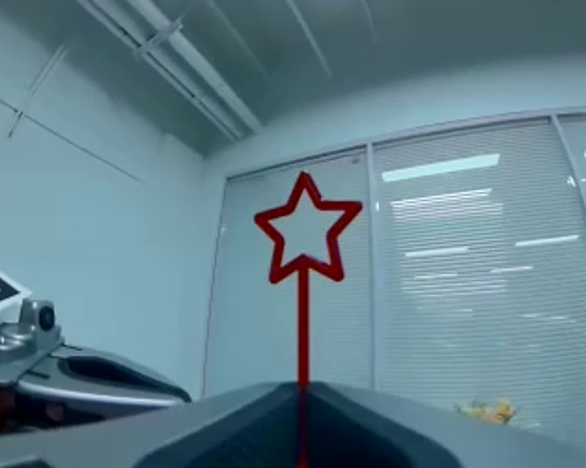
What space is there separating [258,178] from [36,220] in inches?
51.87

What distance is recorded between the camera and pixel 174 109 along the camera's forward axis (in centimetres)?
199.5

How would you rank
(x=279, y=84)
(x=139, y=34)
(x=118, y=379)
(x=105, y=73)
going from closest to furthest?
(x=118, y=379), (x=139, y=34), (x=105, y=73), (x=279, y=84)

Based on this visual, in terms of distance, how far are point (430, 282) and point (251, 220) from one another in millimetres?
1115

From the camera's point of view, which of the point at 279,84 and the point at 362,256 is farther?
the point at 279,84

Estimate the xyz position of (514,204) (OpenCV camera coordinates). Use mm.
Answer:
(1063, -150, 1149)

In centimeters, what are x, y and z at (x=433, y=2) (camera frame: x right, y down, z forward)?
(106.7, -178.3, 167.8)

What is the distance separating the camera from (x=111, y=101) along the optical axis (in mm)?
1521

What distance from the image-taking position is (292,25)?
201.6 cm

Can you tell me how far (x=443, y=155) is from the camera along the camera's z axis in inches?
54.75

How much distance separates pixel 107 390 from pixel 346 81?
2133 millimetres

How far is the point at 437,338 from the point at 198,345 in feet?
4.373

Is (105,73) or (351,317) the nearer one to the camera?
(351,317)

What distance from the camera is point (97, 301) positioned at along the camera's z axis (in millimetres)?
1276

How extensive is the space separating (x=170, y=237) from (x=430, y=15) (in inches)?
99.46

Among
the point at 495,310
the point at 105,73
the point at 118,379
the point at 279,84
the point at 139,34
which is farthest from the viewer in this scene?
the point at 279,84

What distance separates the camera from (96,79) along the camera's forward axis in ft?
4.708

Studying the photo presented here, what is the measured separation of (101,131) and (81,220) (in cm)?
57.0

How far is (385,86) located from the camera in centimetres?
168.5

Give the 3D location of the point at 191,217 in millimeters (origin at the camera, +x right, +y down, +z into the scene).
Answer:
(-732, -123, 1965)

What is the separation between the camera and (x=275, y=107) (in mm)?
2054

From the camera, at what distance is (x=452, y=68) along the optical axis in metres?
1.513
